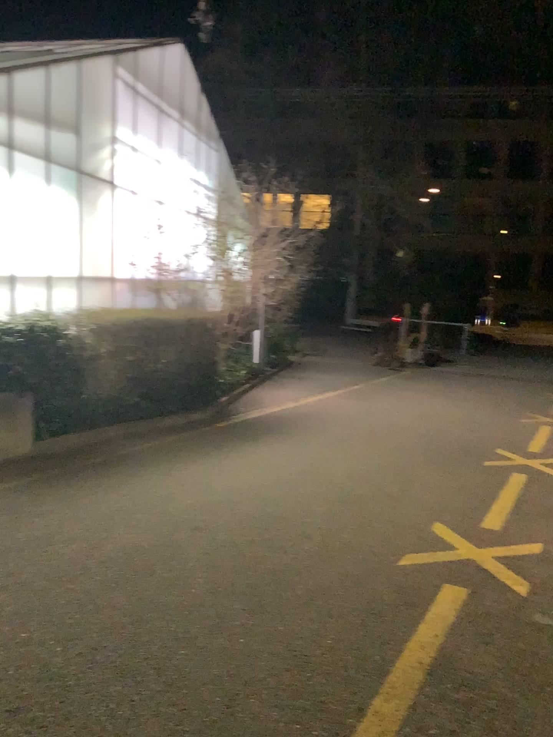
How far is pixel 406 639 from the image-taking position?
314cm

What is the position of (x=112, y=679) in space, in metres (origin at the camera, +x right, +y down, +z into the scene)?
(-0.73, 1.42, 2.73)

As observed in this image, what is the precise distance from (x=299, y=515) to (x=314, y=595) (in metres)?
1.28

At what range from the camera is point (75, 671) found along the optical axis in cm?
278

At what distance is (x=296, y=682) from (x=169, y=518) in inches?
84.5

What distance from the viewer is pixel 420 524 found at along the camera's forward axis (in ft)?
15.3

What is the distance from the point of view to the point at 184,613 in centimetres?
333

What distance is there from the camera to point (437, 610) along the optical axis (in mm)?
3441

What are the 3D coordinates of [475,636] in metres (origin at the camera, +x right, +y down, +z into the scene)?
(1.05, 1.44, 3.20)

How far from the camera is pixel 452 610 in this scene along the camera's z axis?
3.45 m

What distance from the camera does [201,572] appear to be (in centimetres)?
383

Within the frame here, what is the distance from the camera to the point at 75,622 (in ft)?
10.4

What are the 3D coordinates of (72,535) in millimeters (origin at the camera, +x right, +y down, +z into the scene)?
(-1424, 1227, 4281)

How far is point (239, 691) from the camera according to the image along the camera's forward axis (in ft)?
8.84
